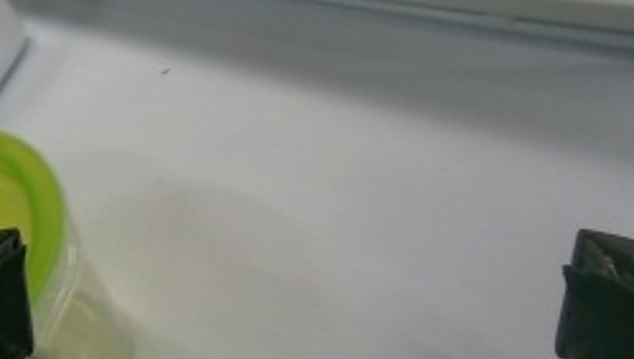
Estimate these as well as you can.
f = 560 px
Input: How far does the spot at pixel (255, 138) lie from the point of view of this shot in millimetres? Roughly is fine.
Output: About 204 mm from the camera.
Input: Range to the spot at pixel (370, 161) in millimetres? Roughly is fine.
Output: 184 mm, roughly.
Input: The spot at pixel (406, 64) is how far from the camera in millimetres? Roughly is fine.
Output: 206 mm.
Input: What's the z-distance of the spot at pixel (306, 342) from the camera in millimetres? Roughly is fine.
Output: Approximately 151 mm.
